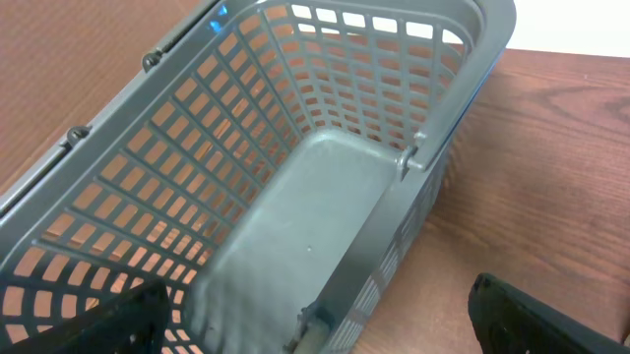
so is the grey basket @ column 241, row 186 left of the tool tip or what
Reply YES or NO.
YES
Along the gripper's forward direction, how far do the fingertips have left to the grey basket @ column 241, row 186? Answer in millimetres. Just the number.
339
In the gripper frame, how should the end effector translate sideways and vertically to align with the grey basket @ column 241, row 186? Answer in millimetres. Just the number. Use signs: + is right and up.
-110, -142
